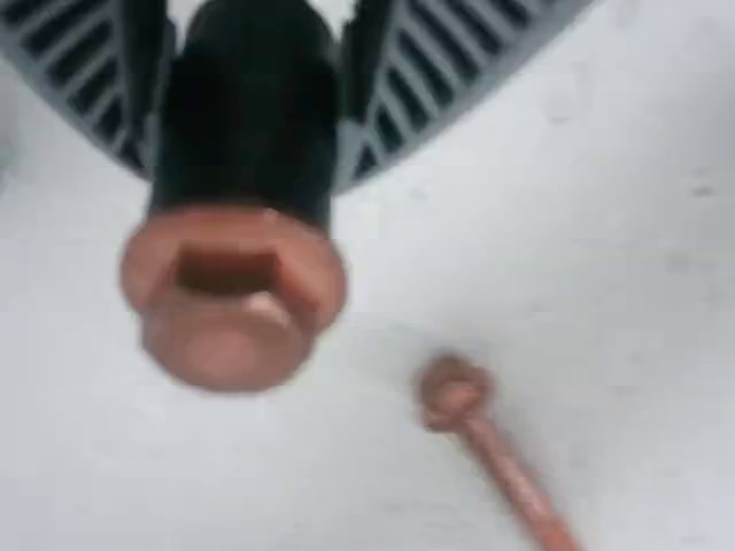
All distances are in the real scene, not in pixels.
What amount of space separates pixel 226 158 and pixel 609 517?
203 millimetres

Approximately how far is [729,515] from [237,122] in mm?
236

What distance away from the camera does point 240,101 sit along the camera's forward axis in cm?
10.7

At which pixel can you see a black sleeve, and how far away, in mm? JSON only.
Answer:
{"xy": [246, 115], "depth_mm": 105}

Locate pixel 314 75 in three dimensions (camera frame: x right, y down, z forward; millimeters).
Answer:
(-11, -43, 118)

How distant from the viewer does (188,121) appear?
0.11 m

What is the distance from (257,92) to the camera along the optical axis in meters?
0.11

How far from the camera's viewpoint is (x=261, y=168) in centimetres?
9.9

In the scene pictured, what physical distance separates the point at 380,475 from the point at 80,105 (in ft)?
0.58

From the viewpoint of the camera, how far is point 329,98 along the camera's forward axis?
11.9 cm

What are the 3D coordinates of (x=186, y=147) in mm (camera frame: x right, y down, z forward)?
(-34, -24, 103)

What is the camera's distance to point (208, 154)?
100 mm

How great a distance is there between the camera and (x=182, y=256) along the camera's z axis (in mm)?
97

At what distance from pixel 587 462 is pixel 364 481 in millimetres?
93

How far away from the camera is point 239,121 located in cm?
10.4
